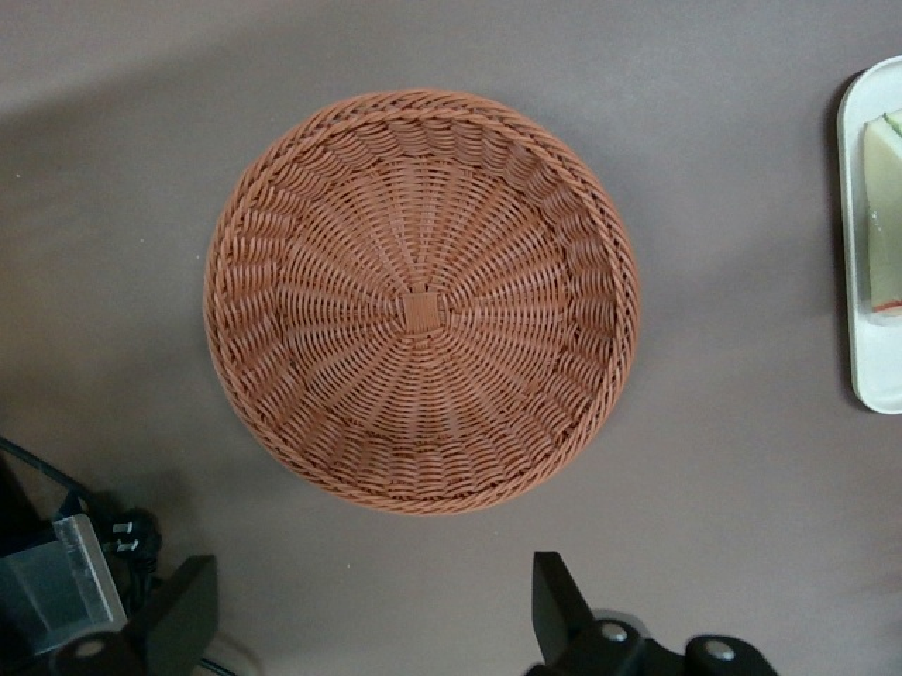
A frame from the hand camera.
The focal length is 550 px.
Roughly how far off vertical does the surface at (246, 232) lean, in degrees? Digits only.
29
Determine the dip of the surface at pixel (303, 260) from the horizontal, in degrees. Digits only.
0
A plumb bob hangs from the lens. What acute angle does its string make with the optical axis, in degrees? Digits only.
14
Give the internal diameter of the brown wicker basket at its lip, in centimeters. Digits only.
27.4
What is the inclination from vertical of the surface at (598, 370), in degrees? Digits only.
29
